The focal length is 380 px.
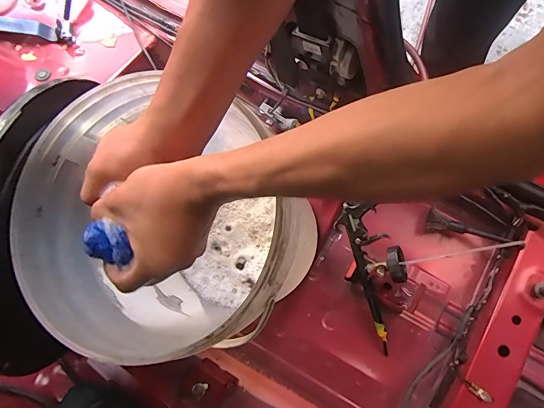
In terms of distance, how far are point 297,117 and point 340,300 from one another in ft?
1.169

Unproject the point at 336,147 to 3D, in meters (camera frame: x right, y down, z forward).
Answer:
(0.042, -0.037, 0.241)

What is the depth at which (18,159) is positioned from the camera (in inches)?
16.79

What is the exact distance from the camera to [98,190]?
1.105ft

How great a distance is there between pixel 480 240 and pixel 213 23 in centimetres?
63.3

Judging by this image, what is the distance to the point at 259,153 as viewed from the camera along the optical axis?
281 mm

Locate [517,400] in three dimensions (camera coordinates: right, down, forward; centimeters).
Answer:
(42.4, 33.8, 61.7)

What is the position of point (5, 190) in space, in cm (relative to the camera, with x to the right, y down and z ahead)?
(-27.5, -1.4, 41.4)

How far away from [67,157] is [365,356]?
0.564 metres

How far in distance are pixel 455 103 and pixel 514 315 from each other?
544 mm

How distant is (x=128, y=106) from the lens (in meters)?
0.467

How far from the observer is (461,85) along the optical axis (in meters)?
0.215

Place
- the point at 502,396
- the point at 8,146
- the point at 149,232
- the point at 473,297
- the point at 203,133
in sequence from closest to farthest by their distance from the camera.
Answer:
1. the point at 149,232
2. the point at 203,133
3. the point at 8,146
4. the point at 502,396
5. the point at 473,297

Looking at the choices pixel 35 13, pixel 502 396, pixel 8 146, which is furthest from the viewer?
pixel 35 13

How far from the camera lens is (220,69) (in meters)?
0.317

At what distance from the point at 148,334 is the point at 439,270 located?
52.7 centimetres

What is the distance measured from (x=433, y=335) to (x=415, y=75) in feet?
1.488

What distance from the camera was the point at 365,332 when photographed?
68.1 centimetres

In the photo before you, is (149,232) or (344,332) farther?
(344,332)

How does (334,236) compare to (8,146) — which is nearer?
(8,146)

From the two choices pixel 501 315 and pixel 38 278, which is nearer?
pixel 38 278

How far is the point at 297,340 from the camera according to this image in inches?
27.05

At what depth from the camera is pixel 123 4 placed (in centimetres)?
73.8
